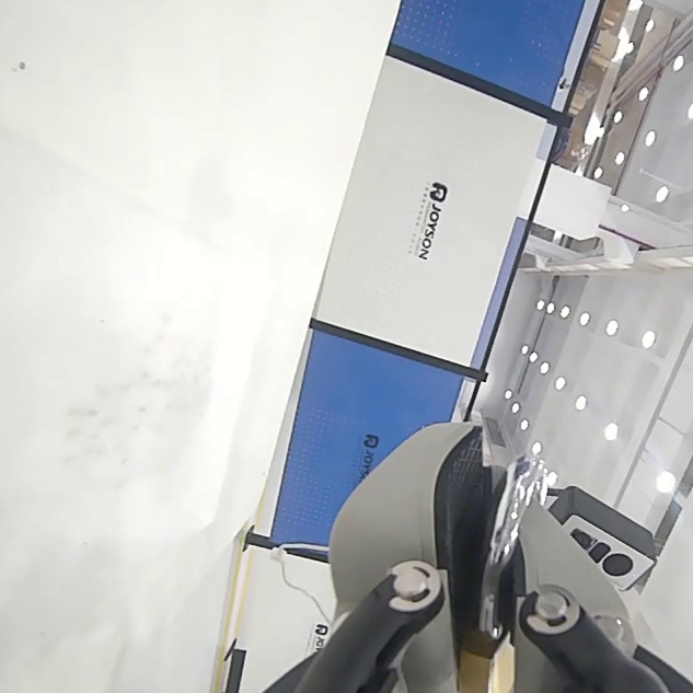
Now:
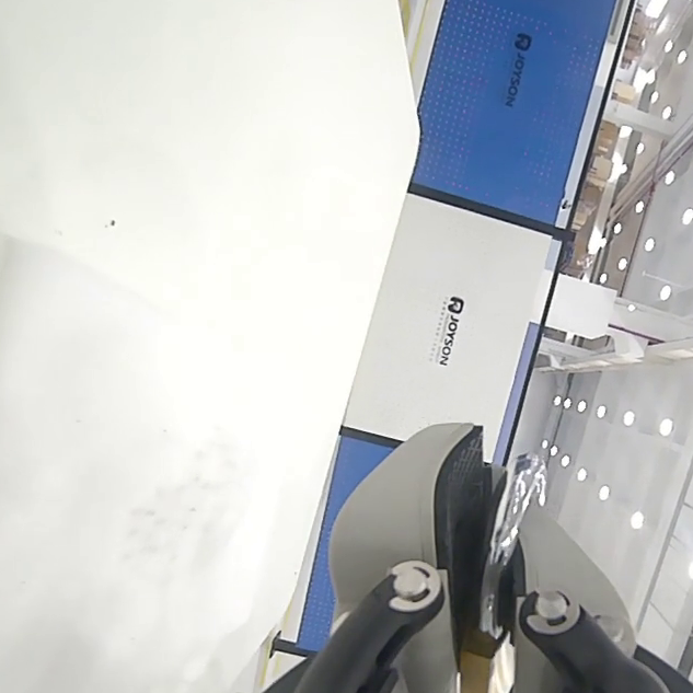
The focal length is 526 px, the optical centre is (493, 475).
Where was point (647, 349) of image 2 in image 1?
[637, 255]
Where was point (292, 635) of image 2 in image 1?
[266, 529]
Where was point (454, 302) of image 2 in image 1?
[437, 189]
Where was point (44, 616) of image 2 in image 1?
out of view
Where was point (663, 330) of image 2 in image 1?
[656, 235]
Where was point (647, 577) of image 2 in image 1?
[616, 487]
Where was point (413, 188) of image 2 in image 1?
[393, 51]
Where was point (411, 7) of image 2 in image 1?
out of view
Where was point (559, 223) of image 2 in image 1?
[556, 106]
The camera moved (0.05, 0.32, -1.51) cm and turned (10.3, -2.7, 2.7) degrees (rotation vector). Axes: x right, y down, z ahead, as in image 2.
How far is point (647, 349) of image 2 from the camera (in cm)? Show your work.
Match in image 1: (637, 255)
Lens distortion: small
With the camera's turn undone = (637, 255) rotated by (-10.3, 2.7, -2.7) degrees = (647, 351)
Parallax in y = 351 − 349 = 2 px, too small to triangulate
Depth ≈ 569.1 cm
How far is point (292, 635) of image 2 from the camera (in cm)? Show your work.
Match in image 1: (266, 529)
Lens distortion: small
With the camera's turn undone = (266, 529) rotated by (-10.3, 2.7, -2.7) degrees = (292, 636)
Parallax in y = 636 − 635 = 1 px, too small to triangulate
Depth ≈ 356.4 cm
